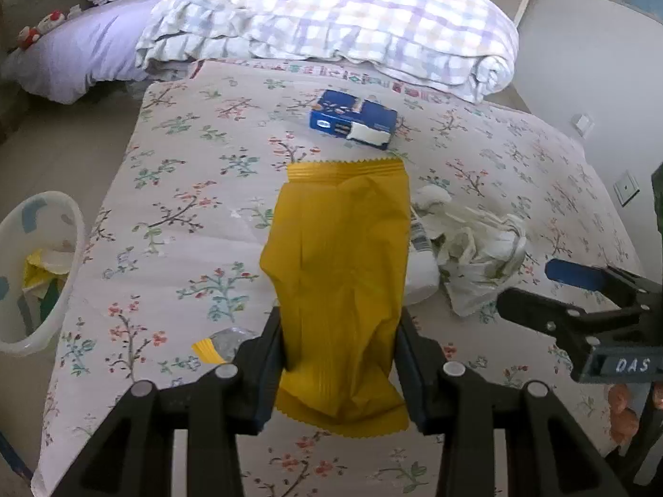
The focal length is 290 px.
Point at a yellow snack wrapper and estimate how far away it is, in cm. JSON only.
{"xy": [341, 276], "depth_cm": 10.5}
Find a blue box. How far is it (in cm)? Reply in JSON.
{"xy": [353, 122], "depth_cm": 29.0}
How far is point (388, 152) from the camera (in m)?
0.309
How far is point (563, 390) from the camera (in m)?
0.179
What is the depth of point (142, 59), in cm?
40.4
